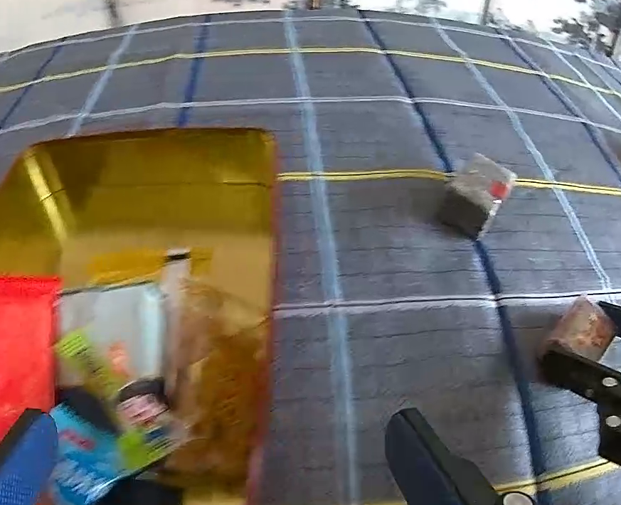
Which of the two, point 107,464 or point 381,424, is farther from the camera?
point 381,424

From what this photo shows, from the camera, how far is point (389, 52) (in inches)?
18.00

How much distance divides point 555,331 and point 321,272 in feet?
0.473

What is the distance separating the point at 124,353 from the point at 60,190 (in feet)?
0.575

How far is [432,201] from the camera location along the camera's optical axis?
299mm

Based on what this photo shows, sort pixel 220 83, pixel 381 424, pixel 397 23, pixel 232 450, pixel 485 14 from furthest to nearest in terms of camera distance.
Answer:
pixel 485 14 → pixel 397 23 → pixel 220 83 → pixel 381 424 → pixel 232 450

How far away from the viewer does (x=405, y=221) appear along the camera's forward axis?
0.933 feet

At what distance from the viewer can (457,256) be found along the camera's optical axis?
10.58 inches

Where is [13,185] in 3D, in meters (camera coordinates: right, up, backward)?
(-0.190, 0.049, -0.235)

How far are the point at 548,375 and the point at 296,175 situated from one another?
0.693 feet

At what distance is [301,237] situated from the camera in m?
0.270

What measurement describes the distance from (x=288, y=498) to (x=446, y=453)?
0.378ft

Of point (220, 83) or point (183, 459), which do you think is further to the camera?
point (220, 83)

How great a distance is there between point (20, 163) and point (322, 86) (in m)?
0.273

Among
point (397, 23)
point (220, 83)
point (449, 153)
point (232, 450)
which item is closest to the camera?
point (232, 450)

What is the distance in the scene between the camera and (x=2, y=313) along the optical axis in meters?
0.161

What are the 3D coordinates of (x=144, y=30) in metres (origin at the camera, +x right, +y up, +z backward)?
(-0.203, 0.301, -0.499)

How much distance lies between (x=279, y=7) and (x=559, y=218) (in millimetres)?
875

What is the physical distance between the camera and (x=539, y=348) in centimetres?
22.9

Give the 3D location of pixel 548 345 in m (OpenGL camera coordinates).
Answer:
(0.136, -0.047, -0.217)

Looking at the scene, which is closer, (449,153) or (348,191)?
(348,191)

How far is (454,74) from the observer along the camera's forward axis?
1.436 feet

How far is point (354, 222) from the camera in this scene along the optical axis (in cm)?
28.2
